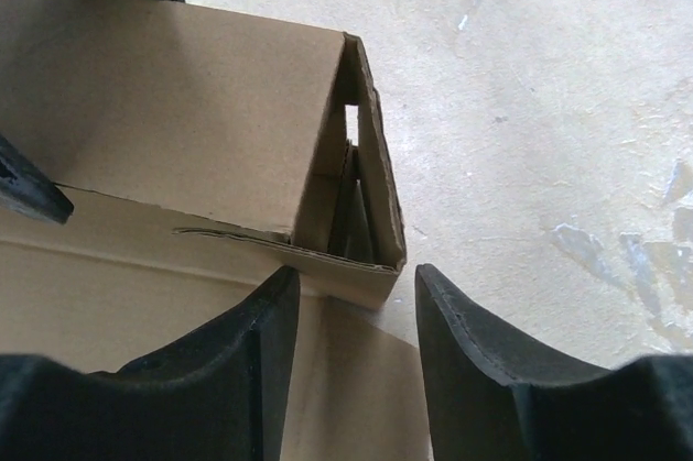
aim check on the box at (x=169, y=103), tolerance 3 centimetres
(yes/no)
No
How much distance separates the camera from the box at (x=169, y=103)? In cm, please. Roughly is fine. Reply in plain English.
The estimated depth of the box at (x=169, y=103) from the camera is 10 centimetres.
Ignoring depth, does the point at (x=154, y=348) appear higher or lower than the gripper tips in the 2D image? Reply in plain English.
In the 2D image, the point at (x=154, y=348) appears lower than the gripper tips.
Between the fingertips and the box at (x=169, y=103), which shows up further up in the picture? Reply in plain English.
In the picture, the box at (x=169, y=103) appears further up.
